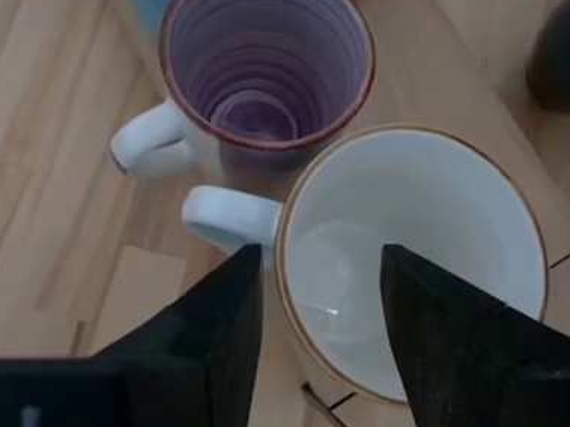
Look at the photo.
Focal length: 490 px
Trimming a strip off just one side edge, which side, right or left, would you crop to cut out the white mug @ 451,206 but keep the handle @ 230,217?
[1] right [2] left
1
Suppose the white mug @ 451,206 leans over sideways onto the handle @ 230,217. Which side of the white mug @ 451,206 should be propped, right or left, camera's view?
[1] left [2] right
1
